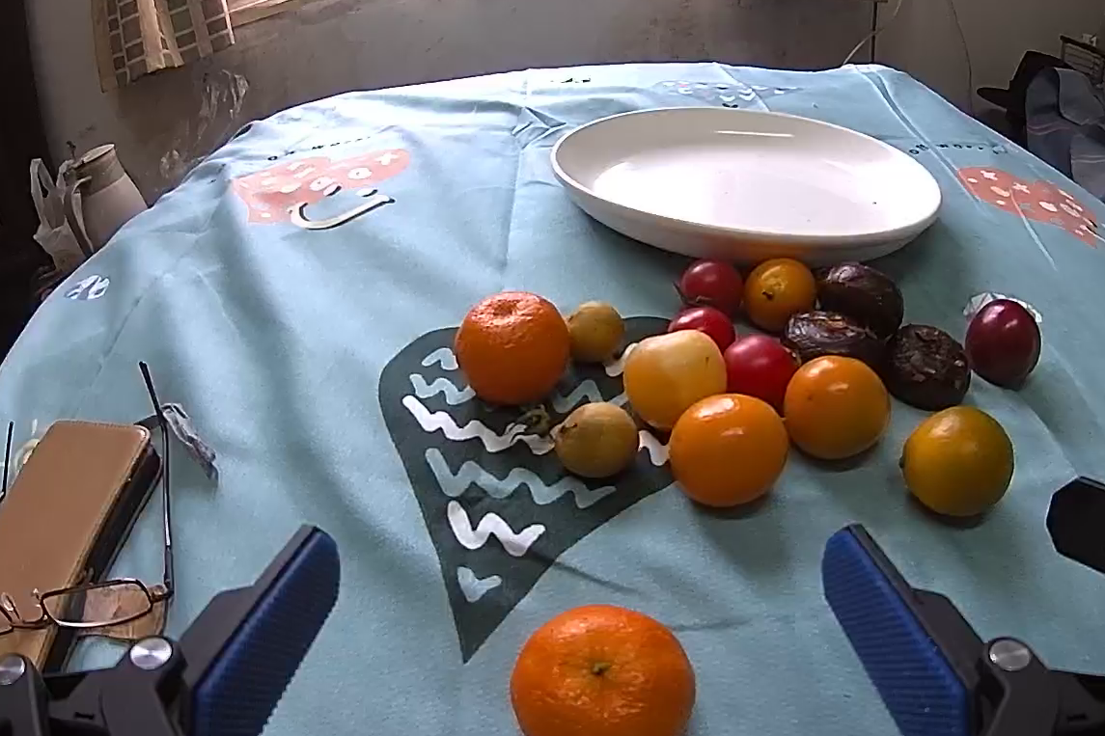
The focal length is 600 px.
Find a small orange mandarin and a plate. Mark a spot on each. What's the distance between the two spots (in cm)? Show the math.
Small orange mandarin: at (726, 441), depth ≈ 18.0 cm
Plate: at (736, 184), depth ≈ 38.5 cm
Offset in the image plane ≈ 15.8 cm
Depth offset = 38.5 - 18.0 = 20.5 cm
Distance = √(offset in the image plane² + depth offset²) = √(15.8² + 20.5²) = 25.9 cm
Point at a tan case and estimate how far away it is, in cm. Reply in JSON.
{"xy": [88, 477], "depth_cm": 18.8}
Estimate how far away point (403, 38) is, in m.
1.034
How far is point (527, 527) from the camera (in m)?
0.187
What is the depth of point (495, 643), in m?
0.154
